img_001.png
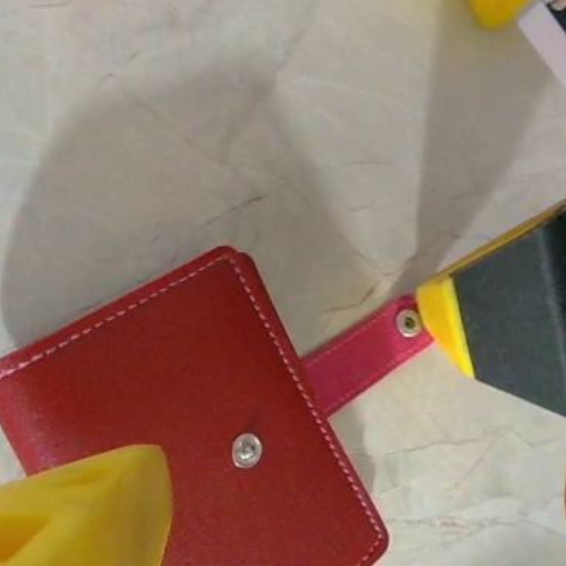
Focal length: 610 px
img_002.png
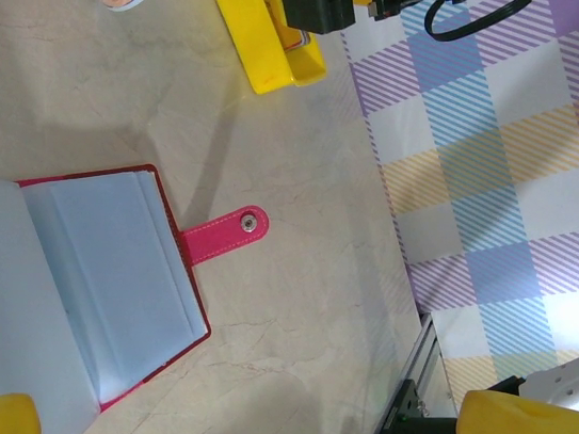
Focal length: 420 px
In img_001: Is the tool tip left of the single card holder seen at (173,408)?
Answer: No
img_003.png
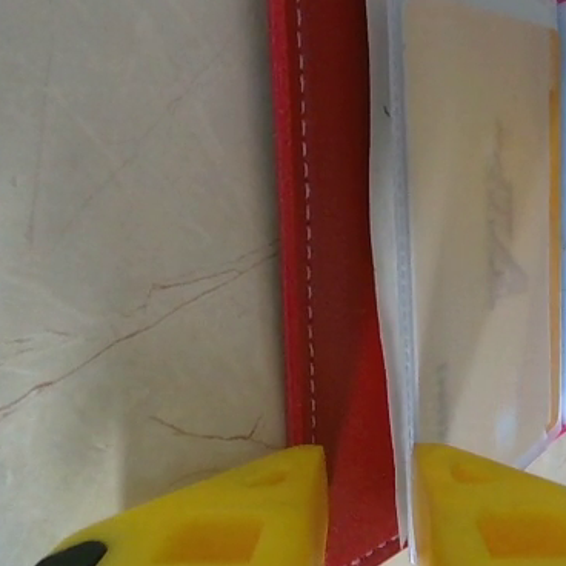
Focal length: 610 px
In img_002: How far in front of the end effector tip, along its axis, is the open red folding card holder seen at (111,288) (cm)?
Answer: Roughly 9.6 centimeters ahead of the tips.
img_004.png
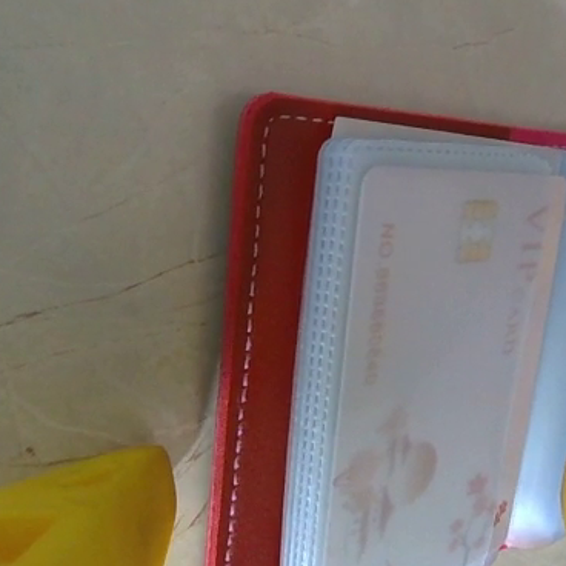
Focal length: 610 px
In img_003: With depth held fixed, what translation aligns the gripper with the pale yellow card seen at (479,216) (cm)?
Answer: Approximately 1.9 centimeters right and 3.2 centimeters up.
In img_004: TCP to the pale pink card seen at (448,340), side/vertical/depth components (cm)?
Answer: That's 1.5 centimeters right, 1.0 centimeters up and 2.2 centimeters forward.
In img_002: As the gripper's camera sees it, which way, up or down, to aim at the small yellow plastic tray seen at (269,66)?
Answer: Up, as the camera sees it.
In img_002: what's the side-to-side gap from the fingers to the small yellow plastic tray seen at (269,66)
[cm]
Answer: 2.1 centimeters right.
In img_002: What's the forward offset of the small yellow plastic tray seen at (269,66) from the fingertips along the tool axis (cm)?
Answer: About 30.0 centimeters, forward only.
